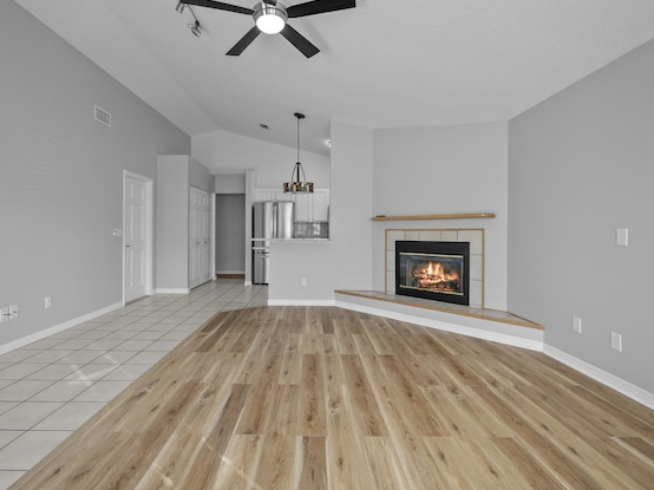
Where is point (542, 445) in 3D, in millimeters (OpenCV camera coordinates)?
(1126, 1053, 1930)

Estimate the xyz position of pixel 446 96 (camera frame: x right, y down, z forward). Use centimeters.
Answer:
(130, -163, 385)

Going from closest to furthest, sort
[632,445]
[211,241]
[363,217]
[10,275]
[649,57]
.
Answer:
[632,445] → [649,57] → [10,275] → [363,217] → [211,241]

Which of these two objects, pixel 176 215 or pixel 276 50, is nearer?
pixel 276 50

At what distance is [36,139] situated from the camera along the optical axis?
3369 mm

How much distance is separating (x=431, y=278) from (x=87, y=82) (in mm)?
5083

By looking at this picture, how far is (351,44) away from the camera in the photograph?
3.19m

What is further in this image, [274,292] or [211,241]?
[211,241]

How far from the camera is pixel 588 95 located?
2.97 meters

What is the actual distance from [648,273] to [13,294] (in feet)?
17.1

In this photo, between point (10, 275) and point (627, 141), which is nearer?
point (627, 141)

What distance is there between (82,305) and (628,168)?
5.58 metres

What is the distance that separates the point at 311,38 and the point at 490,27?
5.00ft

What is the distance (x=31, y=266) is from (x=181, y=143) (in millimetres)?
4487

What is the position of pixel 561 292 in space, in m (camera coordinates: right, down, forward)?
(2.13, 0.42, 3.32)

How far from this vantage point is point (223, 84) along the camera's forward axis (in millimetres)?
4911

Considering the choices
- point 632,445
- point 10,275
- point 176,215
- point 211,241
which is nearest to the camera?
point 632,445

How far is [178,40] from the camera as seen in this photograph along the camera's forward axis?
12.8ft

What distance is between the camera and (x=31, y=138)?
330 cm

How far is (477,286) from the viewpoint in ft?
14.4

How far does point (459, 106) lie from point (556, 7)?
173 centimetres

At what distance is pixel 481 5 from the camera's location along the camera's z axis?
96.1 inches

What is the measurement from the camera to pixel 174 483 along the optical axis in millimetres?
1522
